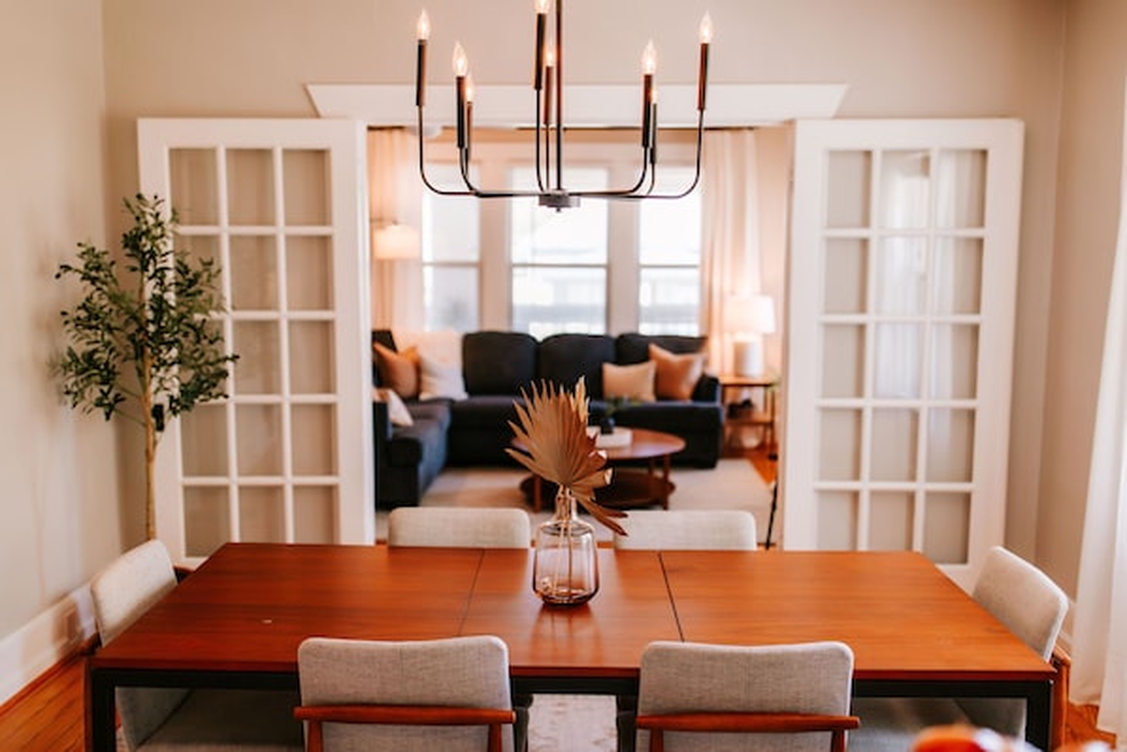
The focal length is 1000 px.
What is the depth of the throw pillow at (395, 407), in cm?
615.4
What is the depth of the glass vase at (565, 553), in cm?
240.2
